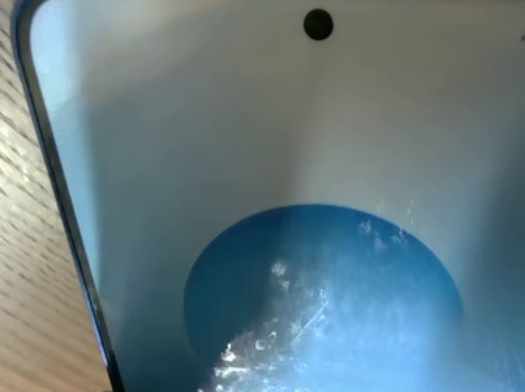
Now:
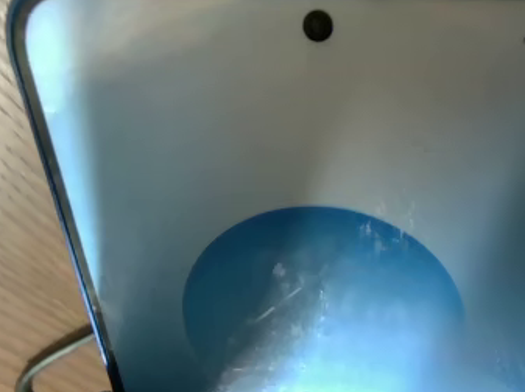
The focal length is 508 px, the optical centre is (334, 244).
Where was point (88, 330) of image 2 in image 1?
out of view
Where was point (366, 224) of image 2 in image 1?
moved
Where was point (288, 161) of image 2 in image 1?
moved
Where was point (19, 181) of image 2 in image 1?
hidden
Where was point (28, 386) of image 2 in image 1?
out of view
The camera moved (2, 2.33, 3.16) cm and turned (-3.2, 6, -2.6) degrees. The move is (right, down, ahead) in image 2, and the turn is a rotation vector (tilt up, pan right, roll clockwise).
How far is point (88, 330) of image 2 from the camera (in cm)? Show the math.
Same point in image 1: out of view, so can't triangulate
Depth ≈ 19.8 cm
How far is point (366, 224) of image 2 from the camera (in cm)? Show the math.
Same point in image 1: it moved, so can't triangulate
Depth ≈ 6.7 cm
